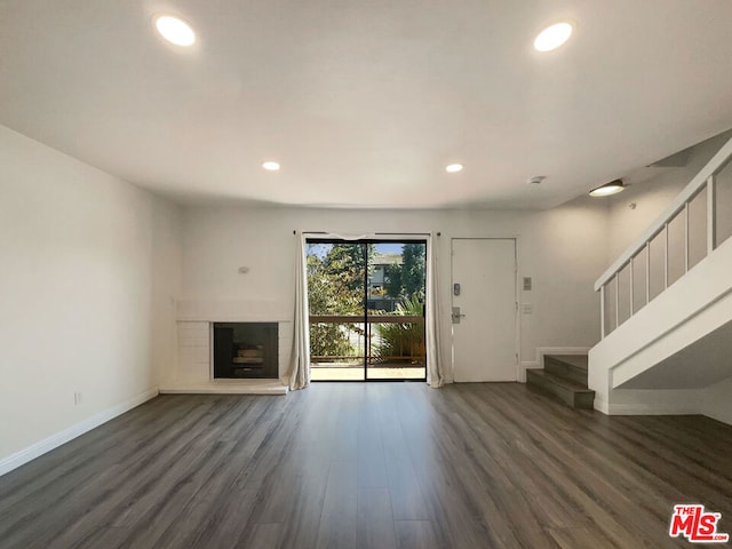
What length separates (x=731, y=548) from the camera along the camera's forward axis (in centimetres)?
170

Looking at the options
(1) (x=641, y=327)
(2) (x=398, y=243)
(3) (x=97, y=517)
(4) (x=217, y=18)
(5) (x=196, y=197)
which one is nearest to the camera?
(4) (x=217, y=18)

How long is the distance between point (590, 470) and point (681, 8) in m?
2.83

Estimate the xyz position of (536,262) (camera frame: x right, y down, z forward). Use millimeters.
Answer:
(2595, -182, 4887)

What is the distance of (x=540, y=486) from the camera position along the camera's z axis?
223cm

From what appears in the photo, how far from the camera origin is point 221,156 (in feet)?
9.39

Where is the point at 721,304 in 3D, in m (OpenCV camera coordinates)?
(2.63, 0.22, 2.38)

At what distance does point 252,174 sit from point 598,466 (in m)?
3.99

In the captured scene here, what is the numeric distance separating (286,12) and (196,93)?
886 mm

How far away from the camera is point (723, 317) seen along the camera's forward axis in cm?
236

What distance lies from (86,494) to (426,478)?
231 cm

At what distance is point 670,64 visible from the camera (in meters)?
1.67

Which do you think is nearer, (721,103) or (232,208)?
(721,103)

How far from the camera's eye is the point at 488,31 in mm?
1453

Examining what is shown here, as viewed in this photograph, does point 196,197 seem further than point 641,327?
Yes

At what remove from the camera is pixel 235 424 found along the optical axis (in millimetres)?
3295

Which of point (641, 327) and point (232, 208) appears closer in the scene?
point (641, 327)

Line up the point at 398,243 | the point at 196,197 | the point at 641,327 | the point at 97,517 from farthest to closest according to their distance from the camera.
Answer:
1. the point at 398,243
2. the point at 196,197
3. the point at 641,327
4. the point at 97,517

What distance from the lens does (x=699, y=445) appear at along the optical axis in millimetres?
2820

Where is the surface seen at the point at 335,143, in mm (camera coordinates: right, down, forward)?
(-243, -1051, 2584)

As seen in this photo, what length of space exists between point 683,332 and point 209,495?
12.7ft

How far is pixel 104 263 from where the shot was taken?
335 cm

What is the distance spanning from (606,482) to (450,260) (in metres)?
3.15
